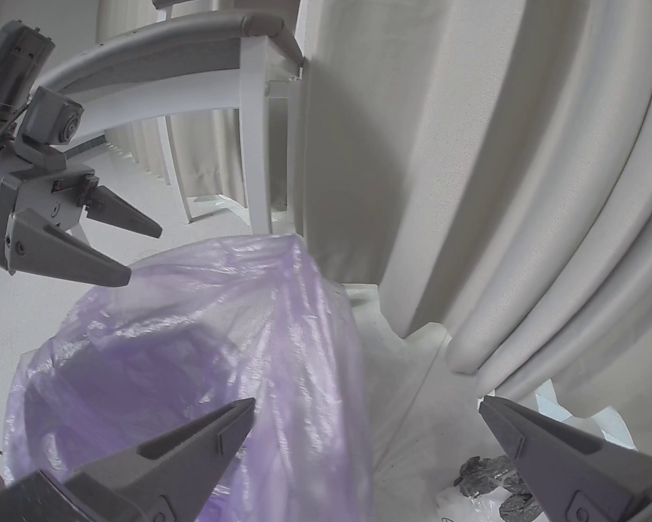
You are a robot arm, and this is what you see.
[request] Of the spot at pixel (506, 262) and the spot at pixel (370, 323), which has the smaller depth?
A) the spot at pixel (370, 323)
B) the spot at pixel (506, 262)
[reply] B)
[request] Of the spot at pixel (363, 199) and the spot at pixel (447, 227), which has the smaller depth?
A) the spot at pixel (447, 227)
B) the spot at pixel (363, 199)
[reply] A)
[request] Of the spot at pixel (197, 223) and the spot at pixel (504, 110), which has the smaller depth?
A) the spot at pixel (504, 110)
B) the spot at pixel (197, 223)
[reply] A)
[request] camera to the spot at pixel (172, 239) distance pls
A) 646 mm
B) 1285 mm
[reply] A)
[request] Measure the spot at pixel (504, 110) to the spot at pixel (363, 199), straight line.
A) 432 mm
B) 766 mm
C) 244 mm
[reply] C)
